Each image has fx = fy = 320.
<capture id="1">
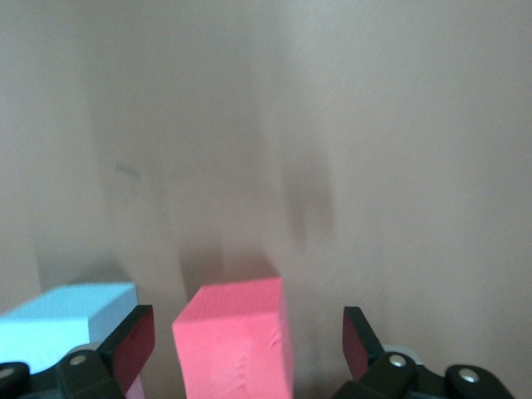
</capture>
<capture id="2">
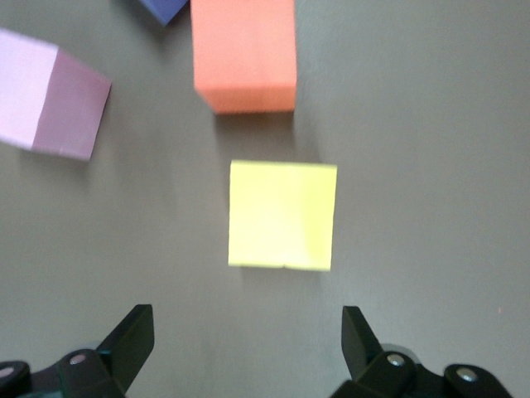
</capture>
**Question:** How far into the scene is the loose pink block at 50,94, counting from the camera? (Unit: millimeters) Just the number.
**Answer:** 194

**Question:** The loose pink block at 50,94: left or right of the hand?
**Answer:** left

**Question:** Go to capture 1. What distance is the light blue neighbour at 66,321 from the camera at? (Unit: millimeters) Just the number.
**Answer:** 180

